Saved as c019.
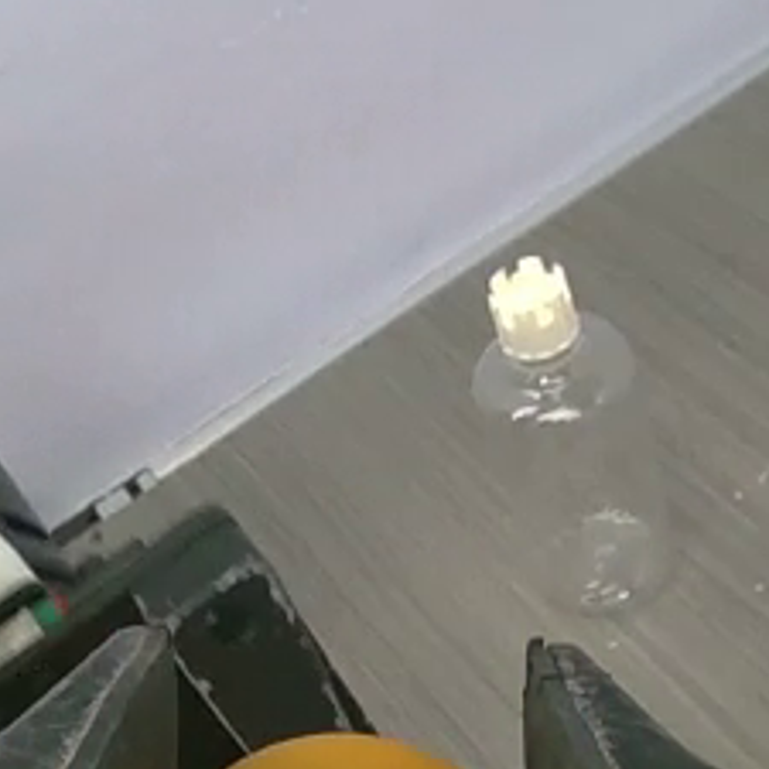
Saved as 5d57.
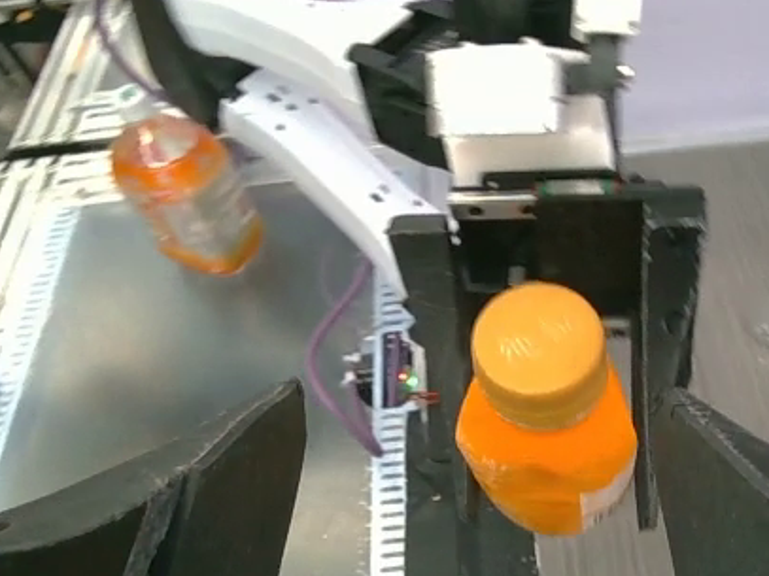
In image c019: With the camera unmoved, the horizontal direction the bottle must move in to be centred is left.
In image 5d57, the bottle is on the right.
